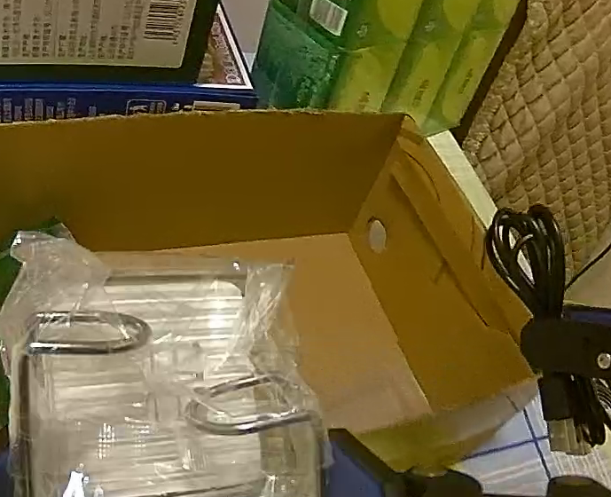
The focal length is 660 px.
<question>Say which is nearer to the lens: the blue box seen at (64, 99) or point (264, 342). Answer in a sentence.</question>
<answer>Of the blue box seen at (64, 99) and point (264, 342), nearest the camera position is point (264, 342).</answer>
